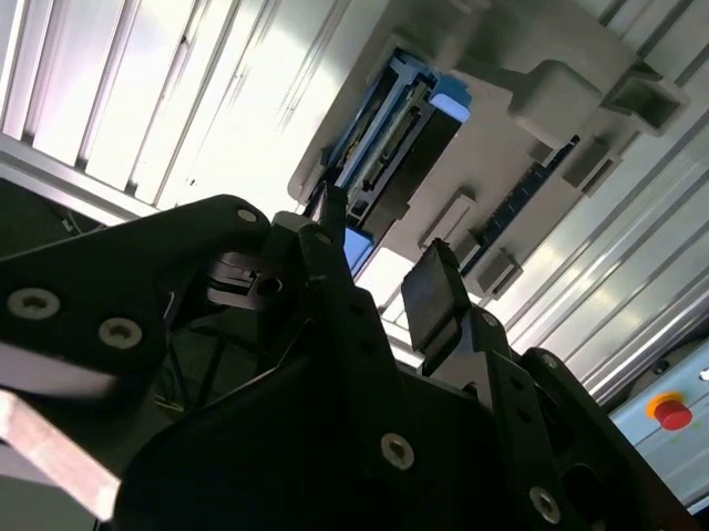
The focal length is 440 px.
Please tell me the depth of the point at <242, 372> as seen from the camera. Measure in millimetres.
Close to 1443 mm.
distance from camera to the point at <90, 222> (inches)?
Depth: 49.0 in.
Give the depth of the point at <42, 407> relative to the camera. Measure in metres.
Somewhere near 0.060 m.
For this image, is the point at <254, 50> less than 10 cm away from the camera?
nope
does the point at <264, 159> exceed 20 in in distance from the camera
nope
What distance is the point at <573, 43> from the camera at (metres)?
I'd estimate 0.303 m.
